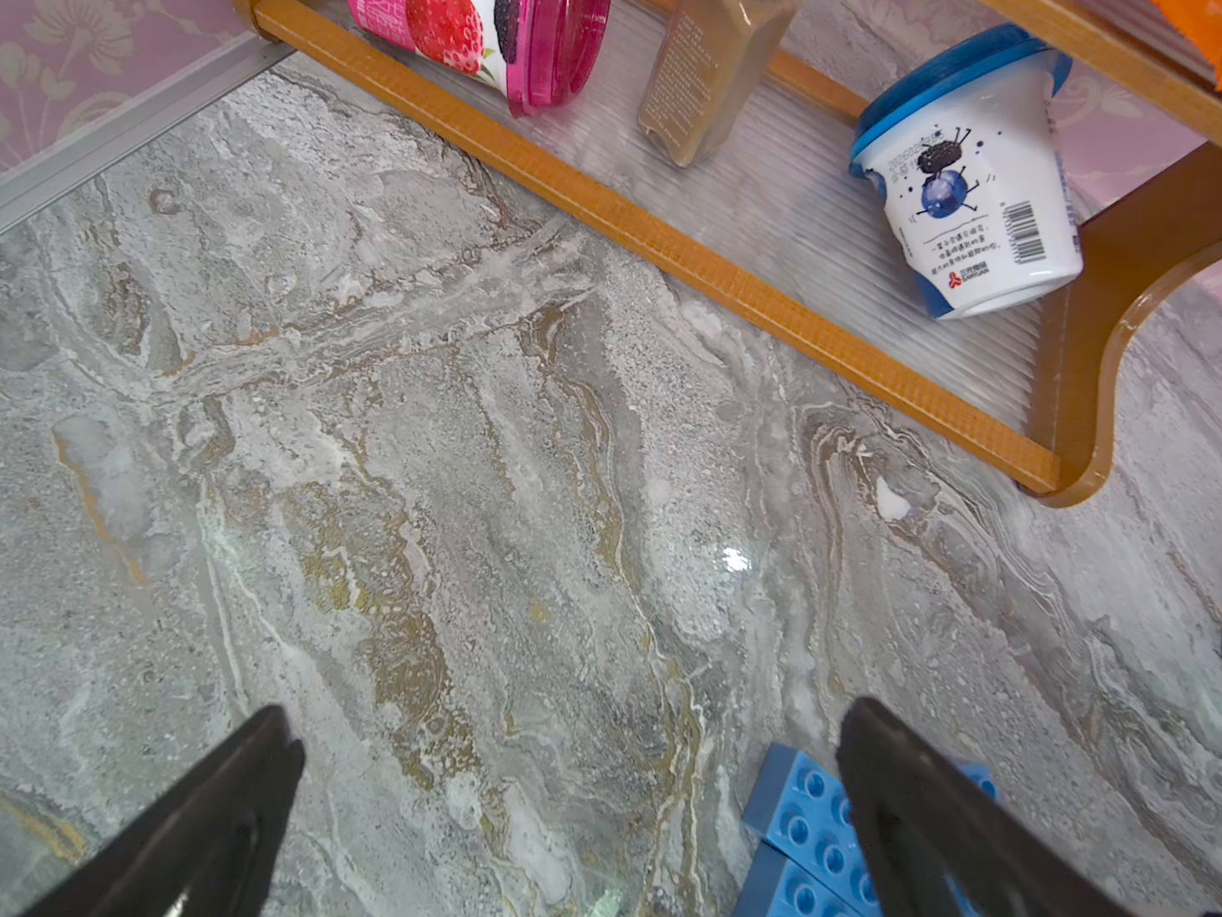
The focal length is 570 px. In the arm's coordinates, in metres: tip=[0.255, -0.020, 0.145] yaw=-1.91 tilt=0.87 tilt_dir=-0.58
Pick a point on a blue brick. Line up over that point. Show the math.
Blue brick: at (801, 820)
Where the gripper would land: (478, 679)
Offset right in the image ~ 0.117 m
Offset up in the image ~ -0.045 m
Image right, in the arm's axes = (cos(yaw), sin(yaw)) = (cos(-1.91), sin(-1.91)) = (-0.333, -0.943)
Image up, in the arm's axes = (-sin(yaw), cos(yaw)) = (0.943, -0.333)
Move = offset right * image right + offset up * image up = 0.117 * (-0.333, -0.943) + (-0.045) * (0.943, -0.333) = (-0.081, -0.095) m
Target = tip + move = (0.255, -0.020) + (-0.081, -0.095) = (0.174, -0.115) m
Length of the move = sqrt((-0.081)**2 + (-0.095)**2) = 0.125 m
Lined up already (within 0.02 m)? 0.125 >= 0.02, so no
